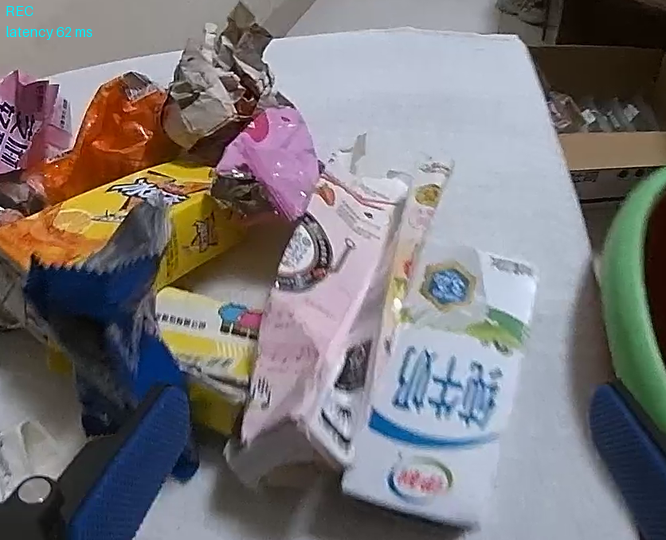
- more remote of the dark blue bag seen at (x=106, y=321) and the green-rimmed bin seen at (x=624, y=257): green-rimmed bin
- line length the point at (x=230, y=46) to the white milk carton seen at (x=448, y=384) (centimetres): 21.7
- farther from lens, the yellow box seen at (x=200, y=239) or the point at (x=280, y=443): yellow box seen at (x=200, y=239)
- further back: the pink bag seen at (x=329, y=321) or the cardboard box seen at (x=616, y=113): cardboard box
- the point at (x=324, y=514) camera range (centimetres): 18.4
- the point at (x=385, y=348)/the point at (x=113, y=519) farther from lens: point at (x=385, y=348)
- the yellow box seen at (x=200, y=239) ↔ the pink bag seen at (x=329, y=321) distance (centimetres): 9.4
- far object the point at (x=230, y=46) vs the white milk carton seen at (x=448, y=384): point at (x=230, y=46)
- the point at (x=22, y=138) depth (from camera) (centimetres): 28.2
